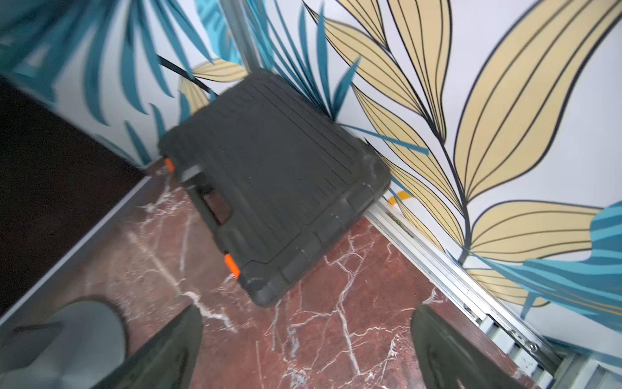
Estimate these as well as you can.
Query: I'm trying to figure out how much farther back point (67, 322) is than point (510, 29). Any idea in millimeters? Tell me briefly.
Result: 219 mm, approximately.
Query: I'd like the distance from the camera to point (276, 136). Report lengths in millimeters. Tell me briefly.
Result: Close to 390 mm.
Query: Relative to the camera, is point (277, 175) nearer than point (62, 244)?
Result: no
